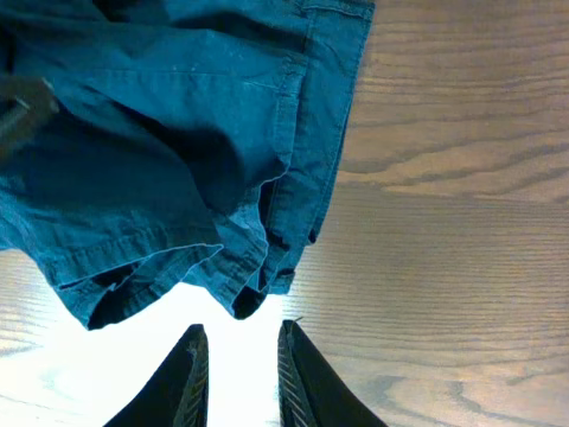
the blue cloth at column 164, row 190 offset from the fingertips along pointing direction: 5.7 in
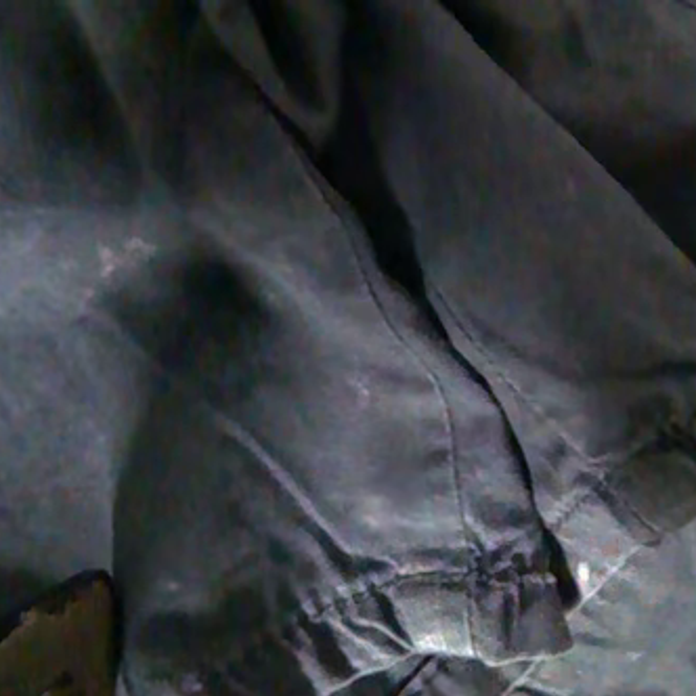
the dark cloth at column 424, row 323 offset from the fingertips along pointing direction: 0.9 in
